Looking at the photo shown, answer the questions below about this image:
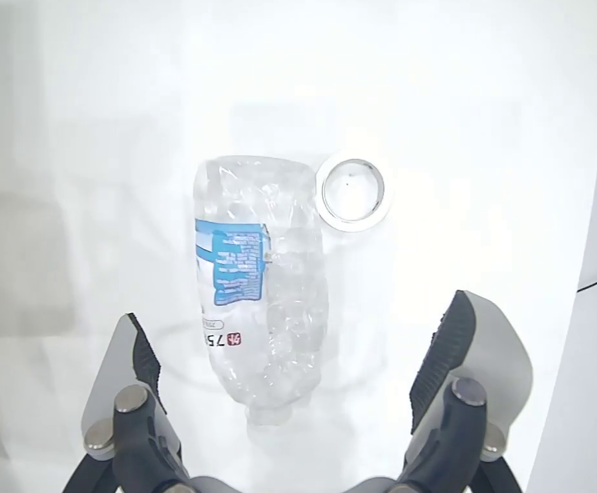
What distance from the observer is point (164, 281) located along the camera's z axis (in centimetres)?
22.6

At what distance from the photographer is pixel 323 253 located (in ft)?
0.694

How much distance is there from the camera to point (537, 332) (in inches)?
8.37

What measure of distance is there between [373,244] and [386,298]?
3.9cm

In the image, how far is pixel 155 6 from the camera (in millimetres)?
202

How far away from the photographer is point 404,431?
0.754 ft

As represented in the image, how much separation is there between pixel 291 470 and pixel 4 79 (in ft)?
1.170

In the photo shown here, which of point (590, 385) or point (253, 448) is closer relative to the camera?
point (253, 448)

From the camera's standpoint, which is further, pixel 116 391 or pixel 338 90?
pixel 338 90

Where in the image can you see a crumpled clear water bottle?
[260,292]

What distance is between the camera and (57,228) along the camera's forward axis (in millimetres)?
226

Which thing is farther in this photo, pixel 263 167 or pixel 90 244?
pixel 90 244

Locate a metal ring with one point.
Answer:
[353,191]

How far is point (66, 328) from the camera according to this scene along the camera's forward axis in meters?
0.236

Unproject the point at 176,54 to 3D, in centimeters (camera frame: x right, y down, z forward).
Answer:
(-7.6, -11.8, 20.5)

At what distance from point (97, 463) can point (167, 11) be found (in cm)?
23.8

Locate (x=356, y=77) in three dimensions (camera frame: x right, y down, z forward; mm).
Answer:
(35, -102, 201)

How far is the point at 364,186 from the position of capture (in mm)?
208

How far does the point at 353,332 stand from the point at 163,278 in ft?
0.466
